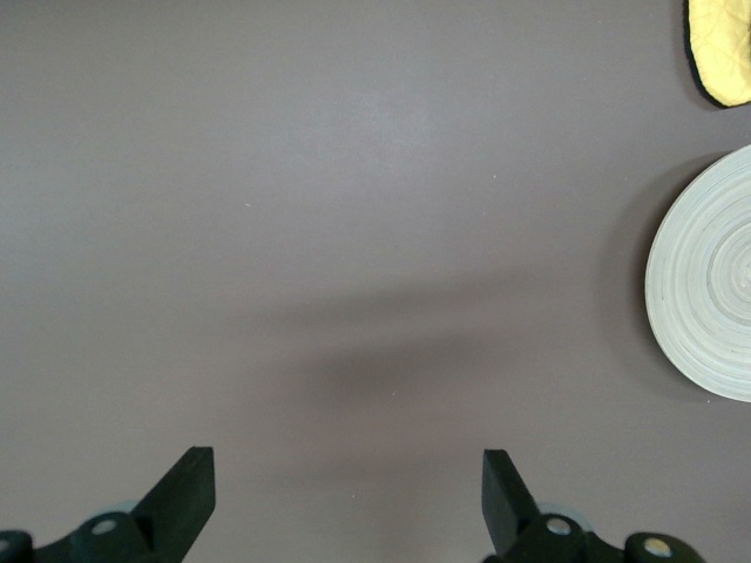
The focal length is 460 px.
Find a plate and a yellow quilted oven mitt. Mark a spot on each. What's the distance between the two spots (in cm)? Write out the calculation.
Plate: pixel (697, 284), depth ≈ 50.2 cm
Yellow quilted oven mitt: pixel (718, 29), depth ≈ 45.9 cm
Gap in the image plane ≈ 25.8 cm
Depth gap = 50.2 - 45.9 = 4.3 cm
Distance = √(gap in the image plane² + depth gap²) = √(25.8² + 4.3²) = 26.2 cm
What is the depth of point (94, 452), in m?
0.58
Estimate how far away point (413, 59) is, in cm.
48.8
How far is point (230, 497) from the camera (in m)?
0.59
